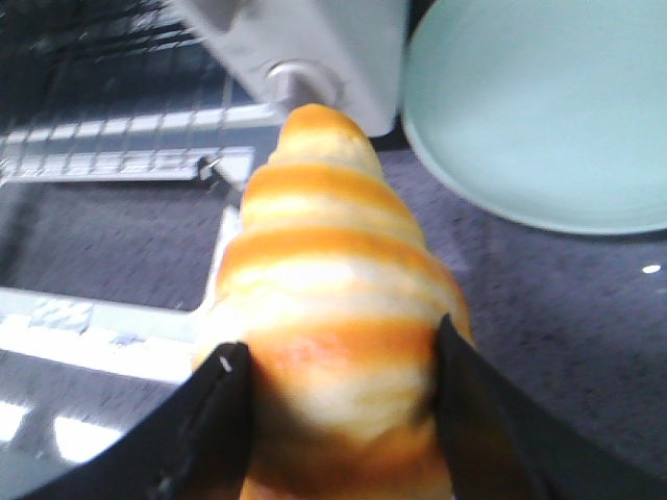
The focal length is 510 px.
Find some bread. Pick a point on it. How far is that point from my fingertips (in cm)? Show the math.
Where the fingertips would meet: pixel (343, 378), depth ~ 11.7 cm
Bread: pixel (337, 296), depth ~ 10.1 cm
Ahead = object depth - fingertip depth = 10.1 - 11.7 = -1.6 cm
Right of the fingertips ~ -0.2 cm
Down from the fingertips ~ -2.0 cm
Distance = sqrt(ahead**2 + right**2 + down**2) = sqrt((-1.6)**2 + (-0.2)**2 + (-2.0)**2) = 2.6 cm
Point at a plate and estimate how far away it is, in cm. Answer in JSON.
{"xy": [536, 99], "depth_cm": 28.8}
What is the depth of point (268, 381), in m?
0.10
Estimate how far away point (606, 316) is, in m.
0.24
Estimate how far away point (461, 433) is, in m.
0.09
